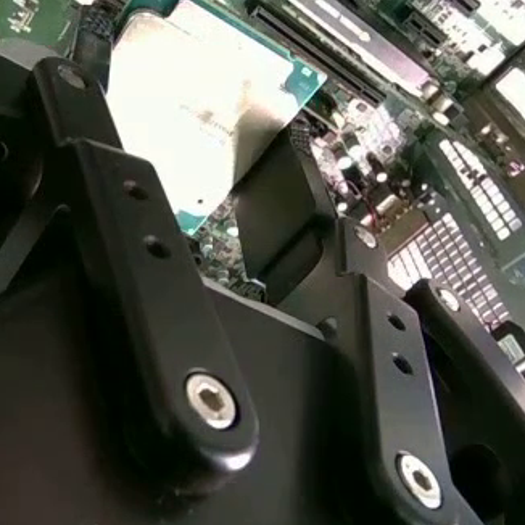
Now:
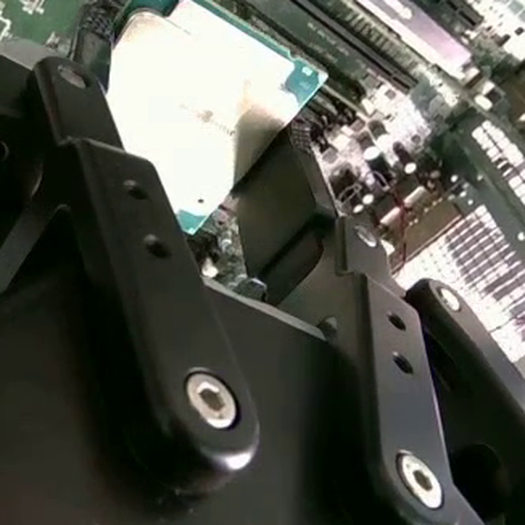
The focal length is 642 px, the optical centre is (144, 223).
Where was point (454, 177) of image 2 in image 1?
[424, 186]
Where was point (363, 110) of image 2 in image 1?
[333, 123]
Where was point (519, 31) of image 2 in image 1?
[482, 48]
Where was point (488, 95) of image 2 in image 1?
[446, 112]
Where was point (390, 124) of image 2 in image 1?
[362, 135]
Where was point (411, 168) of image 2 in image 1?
[382, 177]
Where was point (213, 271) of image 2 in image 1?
hidden
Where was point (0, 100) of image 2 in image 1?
on the gripper
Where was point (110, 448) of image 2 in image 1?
on the gripper
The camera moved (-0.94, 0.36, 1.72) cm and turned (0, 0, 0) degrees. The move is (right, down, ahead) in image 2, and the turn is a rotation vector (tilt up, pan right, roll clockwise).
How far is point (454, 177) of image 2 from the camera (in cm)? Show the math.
Same point in image 1: (424, 186)
Lens distortion: small
Without the rotation = (424, 186) rotated by (0, 0, 0) degrees = (424, 186)
Shift in x = 424 - 454 = -30 px
Pixels from centre = 424 - 144 = 280 px
Depth = (focal length * move right - pixels from centre * move ahead) / shift = (642 * (-0.94) - 280 * 1.72) / (-30) = (-603.48 - 481.6) / (-30) = -1085.08 / (-30) = 36.2 cm
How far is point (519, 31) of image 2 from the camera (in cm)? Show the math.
Same point in image 1: (482, 48)
Lens distortion: too large to triangulate
Estimated depth ~ 31.3 cm
